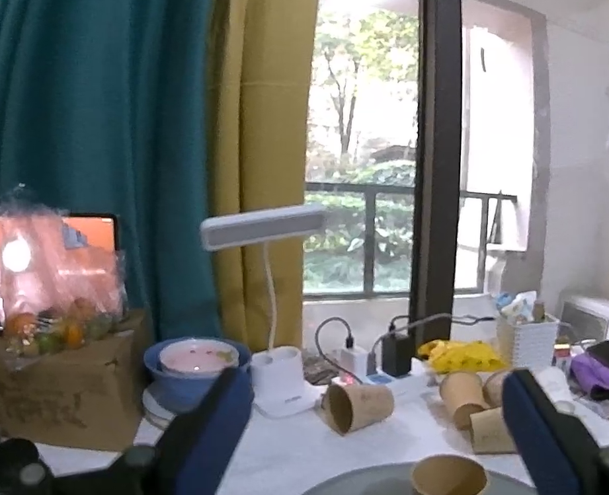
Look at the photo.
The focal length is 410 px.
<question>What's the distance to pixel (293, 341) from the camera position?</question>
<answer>66.0 centimeters from the camera.</answer>
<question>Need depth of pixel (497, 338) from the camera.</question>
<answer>Somewhere near 68.7 centimeters.</answer>
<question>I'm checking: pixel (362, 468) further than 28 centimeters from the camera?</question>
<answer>Yes.</answer>
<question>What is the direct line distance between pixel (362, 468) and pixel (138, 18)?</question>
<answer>About 72.7 centimeters apart.</answer>
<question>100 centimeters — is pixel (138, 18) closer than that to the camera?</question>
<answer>Yes.</answer>
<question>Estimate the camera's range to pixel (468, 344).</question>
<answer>Roughly 66.9 centimeters from the viewpoint.</answer>
